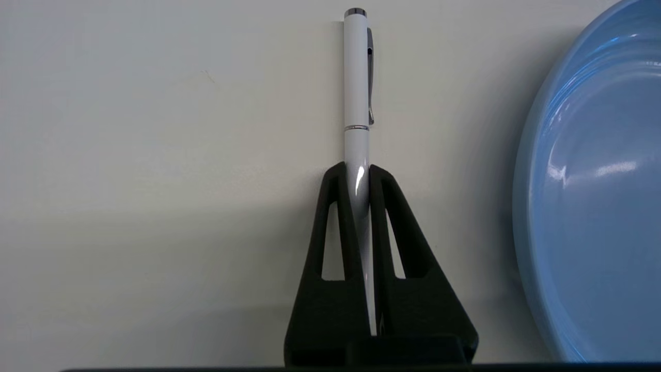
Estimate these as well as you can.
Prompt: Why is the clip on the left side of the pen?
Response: The clip is actually on the right side of the pen in this view.

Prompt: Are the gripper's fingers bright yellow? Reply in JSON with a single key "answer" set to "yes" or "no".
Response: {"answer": "no"}

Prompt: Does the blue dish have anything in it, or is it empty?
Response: The part of the blue dish in view looks empty.

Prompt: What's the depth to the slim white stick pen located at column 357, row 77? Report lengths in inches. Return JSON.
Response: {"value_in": 4.9}

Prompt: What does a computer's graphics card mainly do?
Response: Renders images for the screen

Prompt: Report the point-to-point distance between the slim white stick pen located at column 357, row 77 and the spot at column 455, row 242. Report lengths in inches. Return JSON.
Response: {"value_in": 3.0}

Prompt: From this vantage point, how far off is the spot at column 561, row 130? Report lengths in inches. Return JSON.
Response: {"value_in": 5.7}

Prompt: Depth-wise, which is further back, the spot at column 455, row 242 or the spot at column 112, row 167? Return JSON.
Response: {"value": "spot at column 455, row 242"}

